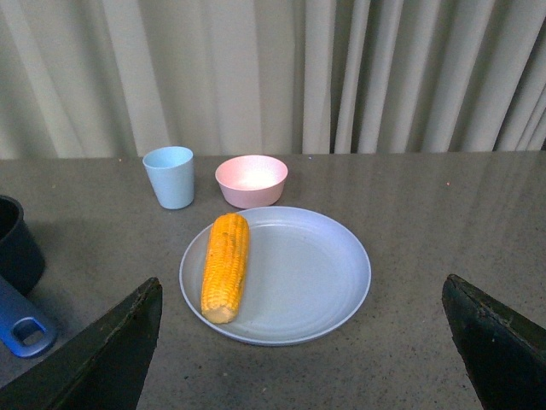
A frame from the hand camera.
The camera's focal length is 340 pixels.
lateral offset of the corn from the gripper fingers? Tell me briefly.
61 millimeters left, approximately.
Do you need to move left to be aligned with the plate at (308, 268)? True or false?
False
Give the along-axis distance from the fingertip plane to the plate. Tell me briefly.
Estimated 257 millimeters.
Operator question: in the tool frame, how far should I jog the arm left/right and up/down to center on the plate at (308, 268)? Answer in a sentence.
Shift 35 millimeters right and 209 millimeters down.
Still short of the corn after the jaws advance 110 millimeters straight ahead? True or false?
True
